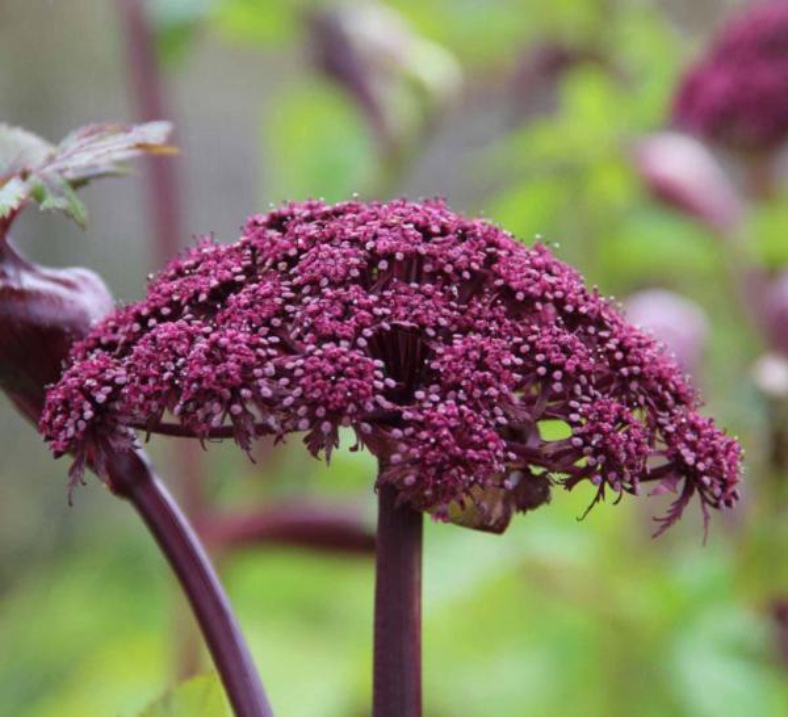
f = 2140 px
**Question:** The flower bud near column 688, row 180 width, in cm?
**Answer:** About 2.2 cm across.

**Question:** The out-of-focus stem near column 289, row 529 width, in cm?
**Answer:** About 1.1 cm across.

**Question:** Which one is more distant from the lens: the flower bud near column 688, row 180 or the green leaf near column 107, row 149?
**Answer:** That's the flower bud.

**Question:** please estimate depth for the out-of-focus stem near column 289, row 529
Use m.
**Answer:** 0.605 m.

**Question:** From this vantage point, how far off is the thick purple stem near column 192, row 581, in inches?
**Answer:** Its depth is about 14.3 in.

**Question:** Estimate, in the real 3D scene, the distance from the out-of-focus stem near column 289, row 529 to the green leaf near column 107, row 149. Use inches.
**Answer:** It's about 9.9 in.

